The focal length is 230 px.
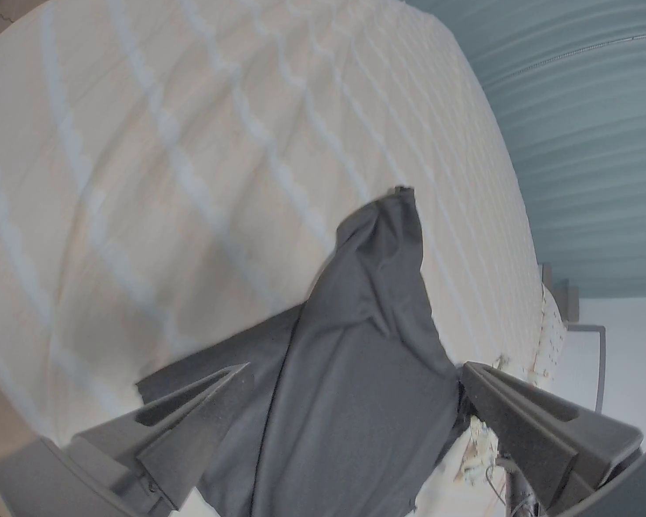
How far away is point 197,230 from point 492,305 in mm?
616

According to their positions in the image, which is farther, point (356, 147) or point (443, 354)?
point (443, 354)

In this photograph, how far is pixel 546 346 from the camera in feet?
2.655

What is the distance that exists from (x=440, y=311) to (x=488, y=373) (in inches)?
11.41

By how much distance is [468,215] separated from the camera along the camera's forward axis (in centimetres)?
41.4

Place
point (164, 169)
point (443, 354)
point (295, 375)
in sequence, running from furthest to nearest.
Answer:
point (443, 354) > point (295, 375) > point (164, 169)

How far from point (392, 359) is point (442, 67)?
0.730 metres

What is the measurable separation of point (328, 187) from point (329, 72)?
0.161 m

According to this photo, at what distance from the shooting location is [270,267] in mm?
190

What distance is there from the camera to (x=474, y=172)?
1.524ft

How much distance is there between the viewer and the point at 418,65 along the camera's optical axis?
380 mm

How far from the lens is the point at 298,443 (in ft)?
0.594

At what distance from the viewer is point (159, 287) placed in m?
0.144

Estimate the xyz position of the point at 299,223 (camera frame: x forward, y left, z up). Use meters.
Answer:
(0.207, 0.022, 0.032)

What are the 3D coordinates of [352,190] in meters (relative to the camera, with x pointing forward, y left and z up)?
(0.243, -0.032, 0.075)

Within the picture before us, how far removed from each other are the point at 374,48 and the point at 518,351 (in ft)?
3.367

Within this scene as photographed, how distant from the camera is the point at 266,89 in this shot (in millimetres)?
192

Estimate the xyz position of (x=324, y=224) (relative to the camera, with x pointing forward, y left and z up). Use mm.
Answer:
(221, -1, 33)

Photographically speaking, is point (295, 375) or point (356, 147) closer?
point (295, 375)

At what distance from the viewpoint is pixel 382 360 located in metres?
0.243

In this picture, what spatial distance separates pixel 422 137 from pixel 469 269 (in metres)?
0.268

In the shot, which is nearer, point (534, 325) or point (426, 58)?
point (426, 58)

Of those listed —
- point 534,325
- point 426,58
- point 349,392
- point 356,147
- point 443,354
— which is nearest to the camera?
point 349,392
